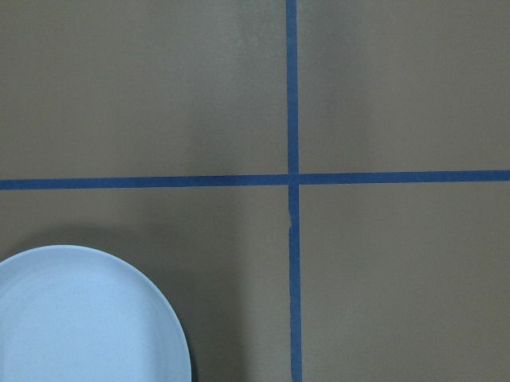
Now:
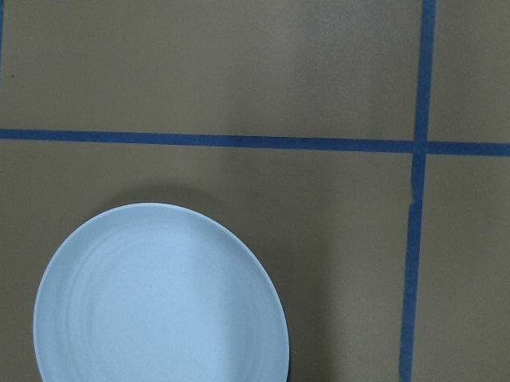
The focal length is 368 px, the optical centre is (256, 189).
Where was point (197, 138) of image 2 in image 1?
[101, 181]
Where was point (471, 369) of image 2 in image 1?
[350, 365]
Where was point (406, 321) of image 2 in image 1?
[294, 330]
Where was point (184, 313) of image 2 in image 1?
[95, 347]
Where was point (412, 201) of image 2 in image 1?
[291, 225]
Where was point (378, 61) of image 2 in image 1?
[255, 110]
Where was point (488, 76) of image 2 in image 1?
[341, 120]
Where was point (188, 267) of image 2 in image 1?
[97, 302]
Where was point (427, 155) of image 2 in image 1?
[300, 185]
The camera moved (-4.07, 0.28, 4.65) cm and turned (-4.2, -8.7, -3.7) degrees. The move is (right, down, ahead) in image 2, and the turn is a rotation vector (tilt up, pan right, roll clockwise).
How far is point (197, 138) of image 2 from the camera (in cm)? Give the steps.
In image 1: (101, 181)
Lens distortion: small
Corrected for the turn = (101, 181) rotated by (4.2, 8.7, 3.7) degrees = (164, 147)
Parallax in x = 164 - 197 = -33 px
Pixels from centre = 164 - 256 = -92 px
Depth = (focal length × move right - pixels from centre × move ahead) / parallax = (368 × (-4.07) - (-92) × 4.65) / (-33) = (-1497.76 - (-427.8)) / (-33) = -1069.96 / (-33) = 32.4 cm
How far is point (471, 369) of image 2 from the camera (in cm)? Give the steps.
In image 1: (350, 365)
Lens distortion: small
Corrected for the turn = (350, 365) rotated by (4.2, 8.7, 3.7) degrees = (397, 348)
Parallax in x = 397 - 471 = -74 px
Pixels from centre = 397 - 256 = 141 px
Depth = (focal length × move right - pixels from centre × move ahead) / parallax = (368 × (-4.07) - 141 × 4.65) / (-74) = (-1497.76 - 655.65) / (-74) = -2153.41 / (-74) = 29.1 cm
